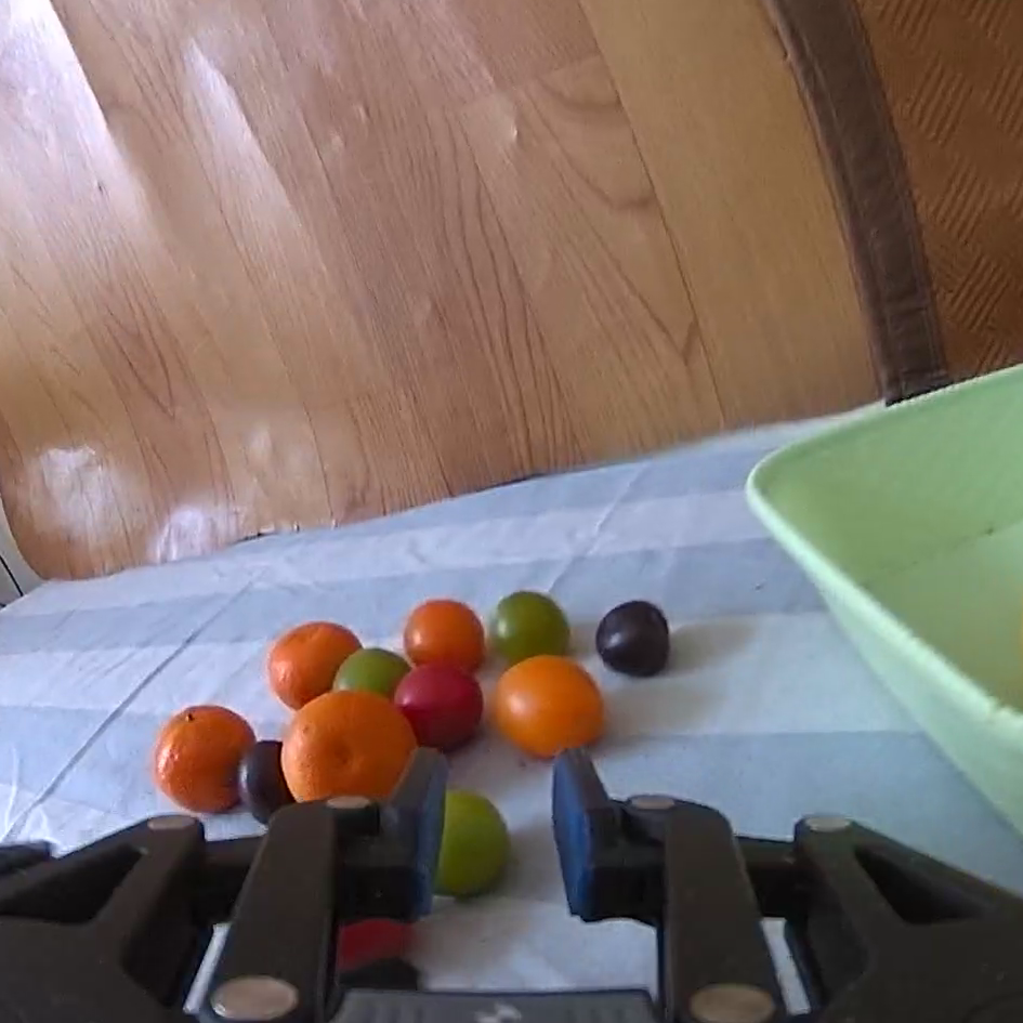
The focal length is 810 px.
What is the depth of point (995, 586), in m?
0.225
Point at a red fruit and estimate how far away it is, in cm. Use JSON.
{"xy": [435, 695], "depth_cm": 25.3}
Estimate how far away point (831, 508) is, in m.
0.246
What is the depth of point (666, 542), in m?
0.344
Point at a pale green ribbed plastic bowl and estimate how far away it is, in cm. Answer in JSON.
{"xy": [922, 514], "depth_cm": 24.8}
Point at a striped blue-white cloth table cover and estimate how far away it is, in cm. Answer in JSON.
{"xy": [26, 730], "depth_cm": 39.6}
